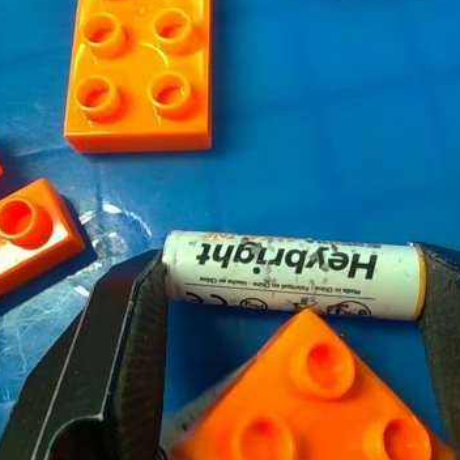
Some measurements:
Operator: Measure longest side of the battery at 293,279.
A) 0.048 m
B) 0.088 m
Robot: A)
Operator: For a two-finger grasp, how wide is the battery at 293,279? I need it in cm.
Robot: 1.4 cm.
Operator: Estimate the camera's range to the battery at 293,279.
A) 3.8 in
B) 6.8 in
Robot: A)
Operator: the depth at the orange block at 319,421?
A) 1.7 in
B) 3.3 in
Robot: B)
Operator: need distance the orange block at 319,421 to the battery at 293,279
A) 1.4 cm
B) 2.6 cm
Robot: B)
